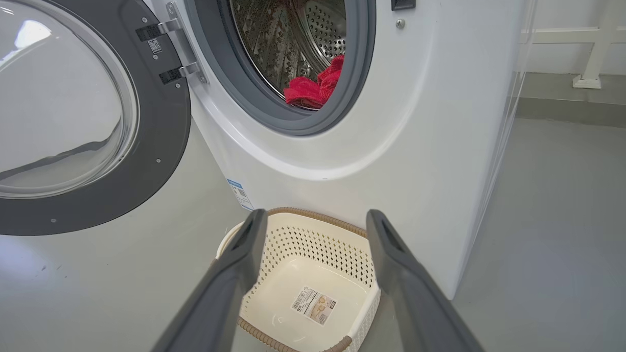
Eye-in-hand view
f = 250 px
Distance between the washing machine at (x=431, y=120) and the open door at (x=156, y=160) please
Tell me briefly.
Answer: ~49.3cm
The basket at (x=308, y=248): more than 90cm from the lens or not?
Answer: no
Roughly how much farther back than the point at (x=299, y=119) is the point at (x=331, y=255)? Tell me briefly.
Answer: The point at (x=331, y=255) sits 9.1cm further back.
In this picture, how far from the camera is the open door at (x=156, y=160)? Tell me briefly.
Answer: The camera is 49.6cm from the open door at (x=156, y=160).
